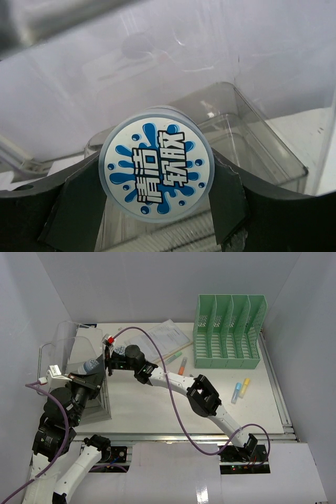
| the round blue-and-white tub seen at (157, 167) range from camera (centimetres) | 10.6 |
